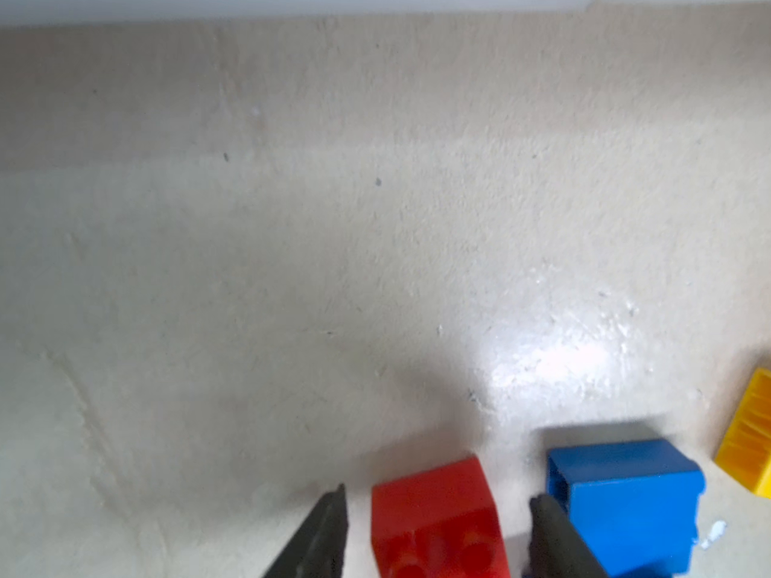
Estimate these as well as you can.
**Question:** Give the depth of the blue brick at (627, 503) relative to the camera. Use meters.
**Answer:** 0.111m.

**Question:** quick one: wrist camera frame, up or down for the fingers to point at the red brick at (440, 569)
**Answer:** That's a move down.

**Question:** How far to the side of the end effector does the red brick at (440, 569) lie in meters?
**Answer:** Roughly 0.001m right.

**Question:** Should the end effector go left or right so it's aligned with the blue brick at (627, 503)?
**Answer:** The answer is right.

